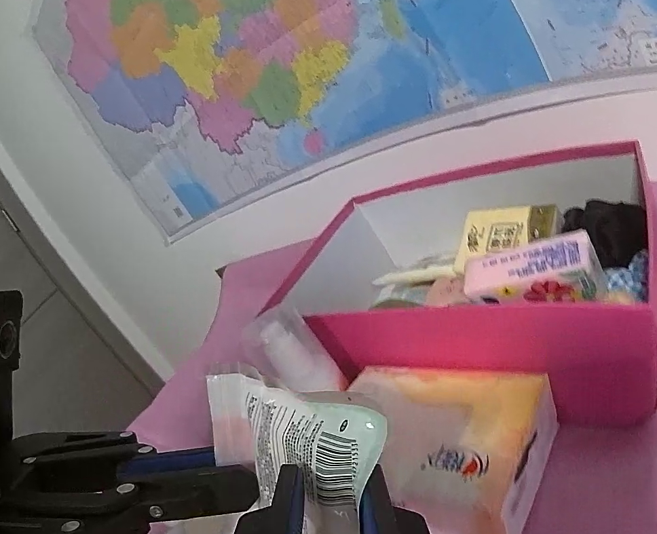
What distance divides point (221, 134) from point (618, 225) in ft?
1.647

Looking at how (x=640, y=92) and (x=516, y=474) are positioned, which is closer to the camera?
(x=516, y=474)

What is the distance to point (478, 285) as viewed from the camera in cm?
21.6

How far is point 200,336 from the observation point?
111.1 cm

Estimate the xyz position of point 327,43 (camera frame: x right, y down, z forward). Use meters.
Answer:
(-0.001, -0.235, 0.390)

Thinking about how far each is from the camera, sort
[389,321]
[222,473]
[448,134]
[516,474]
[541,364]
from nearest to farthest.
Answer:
1. [222,473]
2. [516,474]
3. [541,364]
4. [389,321]
5. [448,134]

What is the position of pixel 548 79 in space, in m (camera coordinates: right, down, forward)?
(0.178, -0.170, 0.294)

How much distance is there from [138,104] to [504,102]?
0.561 m

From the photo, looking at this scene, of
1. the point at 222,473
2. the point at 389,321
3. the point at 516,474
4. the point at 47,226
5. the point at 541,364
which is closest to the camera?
the point at 222,473

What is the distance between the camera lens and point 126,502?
4.44 inches

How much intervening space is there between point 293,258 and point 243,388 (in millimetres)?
456

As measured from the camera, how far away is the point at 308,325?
0.863 feet

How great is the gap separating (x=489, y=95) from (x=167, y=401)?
53.4 cm

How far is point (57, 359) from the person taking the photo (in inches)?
48.47

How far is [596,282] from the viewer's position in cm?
18.5

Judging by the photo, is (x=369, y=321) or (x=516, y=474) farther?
(x=369, y=321)

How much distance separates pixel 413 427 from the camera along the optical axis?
0.650 feet

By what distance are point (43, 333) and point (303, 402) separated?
58.40 inches

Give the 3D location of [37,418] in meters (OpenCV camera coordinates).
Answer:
(-1.025, 0.458, 1.132)

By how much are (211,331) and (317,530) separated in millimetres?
584

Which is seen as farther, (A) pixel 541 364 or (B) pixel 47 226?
(B) pixel 47 226

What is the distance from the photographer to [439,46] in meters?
0.333

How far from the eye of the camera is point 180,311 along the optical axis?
108.1cm
